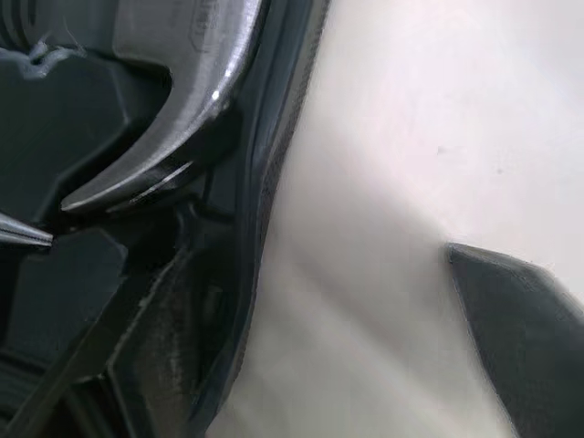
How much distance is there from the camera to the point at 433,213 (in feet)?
0.325

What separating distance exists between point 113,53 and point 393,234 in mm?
85

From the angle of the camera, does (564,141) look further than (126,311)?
Yes

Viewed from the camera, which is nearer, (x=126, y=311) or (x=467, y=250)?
(x=126, y=311)

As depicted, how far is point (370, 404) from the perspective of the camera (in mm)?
99

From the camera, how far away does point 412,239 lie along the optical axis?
10.0 cm

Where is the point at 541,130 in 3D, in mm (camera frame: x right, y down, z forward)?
(68, -24, 96)

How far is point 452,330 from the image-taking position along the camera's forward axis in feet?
0.316

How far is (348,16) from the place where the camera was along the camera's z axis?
0.103 meters

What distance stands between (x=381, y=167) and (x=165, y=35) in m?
0.064

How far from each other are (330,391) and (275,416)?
0.058ft

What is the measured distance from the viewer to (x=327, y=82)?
10.2 cm

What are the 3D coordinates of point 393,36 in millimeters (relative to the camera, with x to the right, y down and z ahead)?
(29, -53, 102)

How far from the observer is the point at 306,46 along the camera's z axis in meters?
0.080

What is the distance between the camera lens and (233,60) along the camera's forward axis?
0.247 ft

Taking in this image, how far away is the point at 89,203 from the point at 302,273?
0.057 meters

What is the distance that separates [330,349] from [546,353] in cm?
5.3

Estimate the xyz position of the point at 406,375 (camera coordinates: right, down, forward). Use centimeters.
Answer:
(3.1, 4.3, 9.8)

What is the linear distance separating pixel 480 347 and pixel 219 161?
0.248 ft

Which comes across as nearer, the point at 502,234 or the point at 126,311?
the point at 126,311

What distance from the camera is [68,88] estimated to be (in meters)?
0.086
